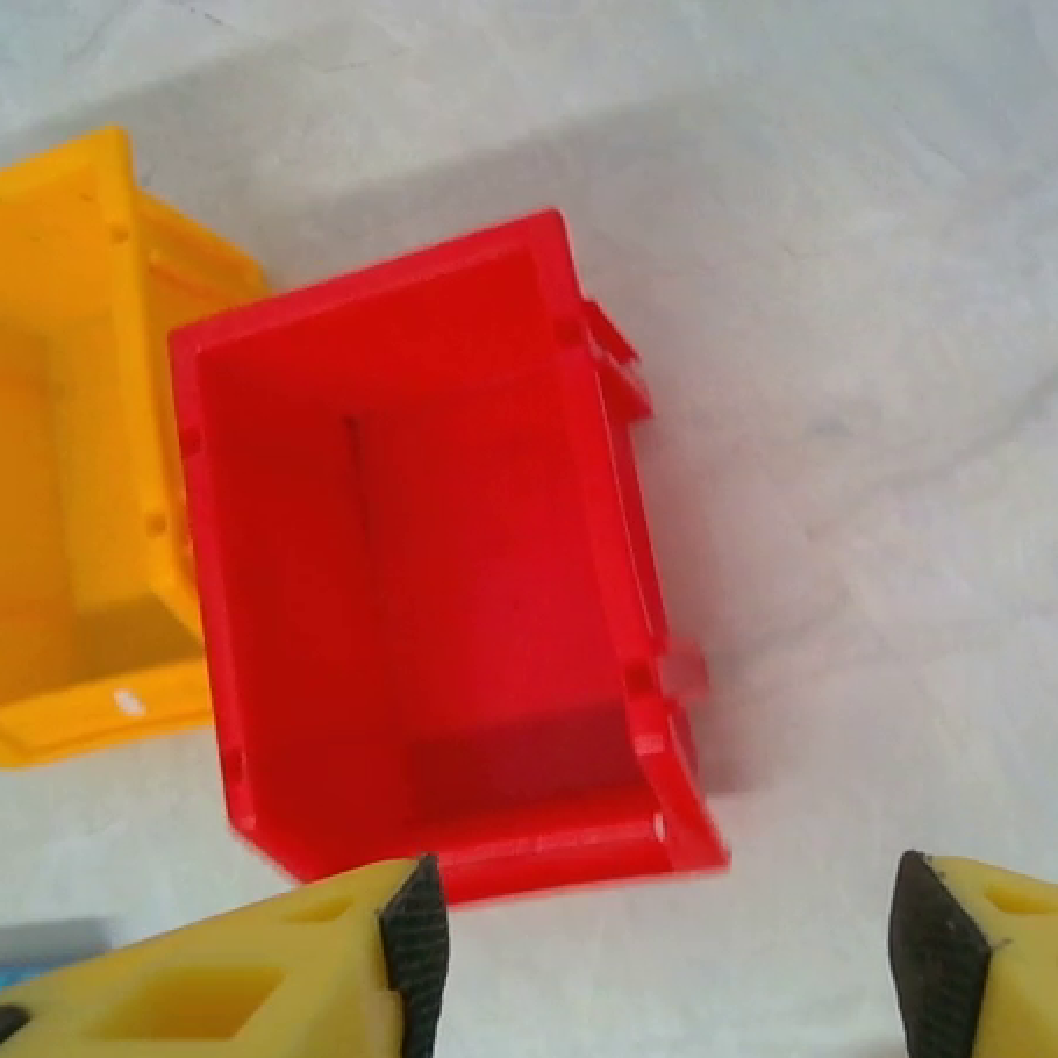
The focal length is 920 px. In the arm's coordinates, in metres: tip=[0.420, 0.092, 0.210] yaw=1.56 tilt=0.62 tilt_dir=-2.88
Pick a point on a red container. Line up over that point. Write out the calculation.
Red container: pixel (447, 673)
Going straight down, the gripper lands at: (788, 757)
Offset right in the picture: about -0.112 m
Offset up in the picture: about 0.029 m
Picture right, in the arm's axes = (cos(yaw), sin(yaw)) = (cos(1.56), sin(1.56)) = (0.011, 1.000)
Picture up, in the arm's axes = (-sin(yaw), cos(yaw)) = (-1.000, 0.011)
Move = offset right * picture right + offset up * picture up = -0.112 * (0.011, 1.000) + 0.029 * (-1.000, 0.011) = (-0.030, -0.112) m
Goal = tip + move = (0.420, 0.092) + (-0.030, -0.112) = (0.390, -0.020) m
Distance to move = sqrt((-0.030)^2 + (-0.112)^2) = 0.116 m
Lined up to begin with (within 0.02 m)? 0.116 >= 0.02, so no
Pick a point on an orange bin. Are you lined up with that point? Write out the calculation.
Orange bin: pixel (61, 628)
Going straight down, the gripper lands at: (788, 757)
Offset right in the picture: about -0.265 m
Offset up in the picture: about 0.047 m
Picture right, in the arm's axes = (cos(yaw), sin(yaw)) = (cos(1.56), sin(1.56)) = (0.011, 1.000)
Picture up, in the arm's axes = (-sin(yaw), cos(yaw)) = (-1.000, 0.011)
Move = offset right * picture right + offset up * picture up = -0.265 * (0.011, 1.000) + 0.047 * (-1.000, 0.011) = (-0.050, -0.264) m
Goal = tip + move = (0.420, 0.092) + (-0.050, -0.264) = (0.370, -0.172) m
Distance to move = sqrt((-0.050)^2 + (-0.264)^2) = 0.269 m
Lined up (within 0.02 m)? 0.269 >= 0.02, so no
